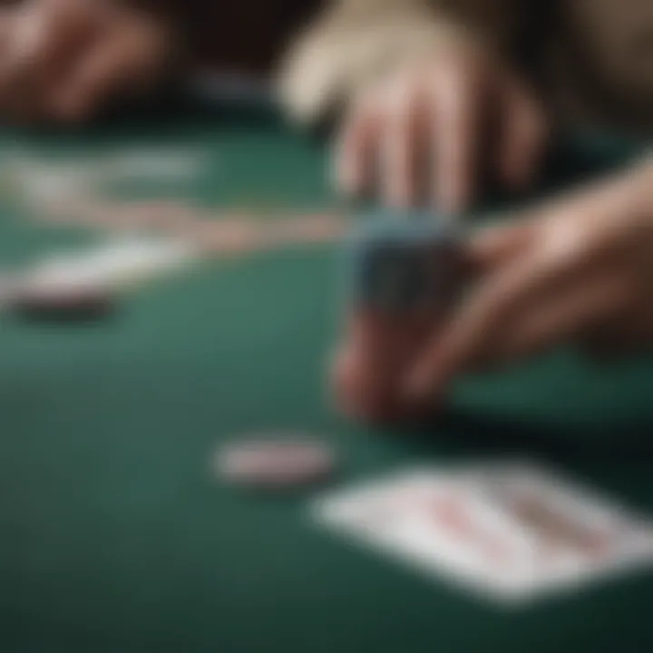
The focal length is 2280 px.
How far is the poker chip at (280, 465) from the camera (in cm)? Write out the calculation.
Opposite edges: (211, 461), (336, 461)
Actual size ≈ 4.1 cm
Size in pixels = 336 - 211 = 125 px
Distance from the camera = focal length * actual size / size in pixels = 2280 * 4.1 / 125 = 74.8 cm
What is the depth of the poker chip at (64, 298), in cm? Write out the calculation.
Opposite edges: (0, 294), (113, 310)
Actual size ≈ 4.7 cm
Size in pixels = sqrt((113 - 0)^2 + (310 - 294)^2) = 114 px
Distance from the camera = focal length * actual size / size in pixels = 2280 * 4.7 / 114 = 94.0 cm
